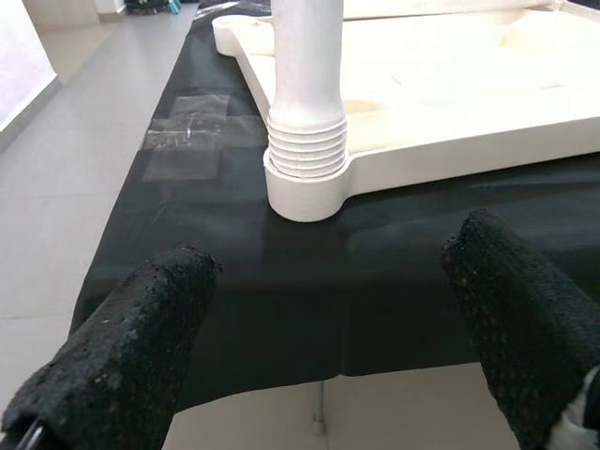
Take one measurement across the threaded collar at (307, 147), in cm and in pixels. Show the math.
Real size ≈ 4.5 cm
Opposite edges: (269, 149), (345, 147)
Size in the image = √((345 − 269)² + (149 − 147)²) = 76 px
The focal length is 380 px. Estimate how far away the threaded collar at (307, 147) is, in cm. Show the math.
Distance = focal length × real size / size in the image = 380 × 4.5 / 76 = 22.5 cm
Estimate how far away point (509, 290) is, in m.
0.07
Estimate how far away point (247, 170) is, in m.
0.30
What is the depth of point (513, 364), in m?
0.07
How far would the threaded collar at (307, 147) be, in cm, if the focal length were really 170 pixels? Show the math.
Distance = focal length × real size / size in the image = 170 × 4.5 / 76 = 10.1 cm
